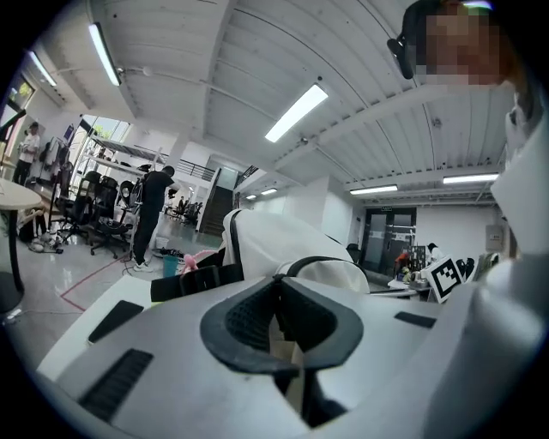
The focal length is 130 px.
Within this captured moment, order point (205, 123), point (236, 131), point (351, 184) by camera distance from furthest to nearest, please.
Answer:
point (351, 184), point (236, 131), point (205, 123)

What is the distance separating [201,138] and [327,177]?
3364 mm

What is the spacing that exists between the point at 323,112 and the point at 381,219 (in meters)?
4.268

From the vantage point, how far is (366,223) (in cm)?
437.6

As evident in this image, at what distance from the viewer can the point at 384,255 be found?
141.86 inches

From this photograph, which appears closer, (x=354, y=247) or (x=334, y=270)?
(x=334, y=270)

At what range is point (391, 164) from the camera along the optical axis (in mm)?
2073

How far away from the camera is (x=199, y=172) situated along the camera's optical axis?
18.482 ft

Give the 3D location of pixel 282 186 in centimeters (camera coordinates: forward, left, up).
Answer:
(487.1, -26.3, 115.4)

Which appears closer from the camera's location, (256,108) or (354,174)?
(256,108)

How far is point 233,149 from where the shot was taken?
292.1 centimetres

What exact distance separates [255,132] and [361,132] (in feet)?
6.579

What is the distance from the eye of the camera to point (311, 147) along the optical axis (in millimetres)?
2190

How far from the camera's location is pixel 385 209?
149.03 inches

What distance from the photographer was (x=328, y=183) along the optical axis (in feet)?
10.829

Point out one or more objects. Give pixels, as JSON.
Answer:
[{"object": "bag", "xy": [282, 240]}]

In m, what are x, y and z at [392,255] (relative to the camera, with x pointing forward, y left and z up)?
(3.395, -3.928, -1.304)

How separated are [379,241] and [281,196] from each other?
13.104 ft
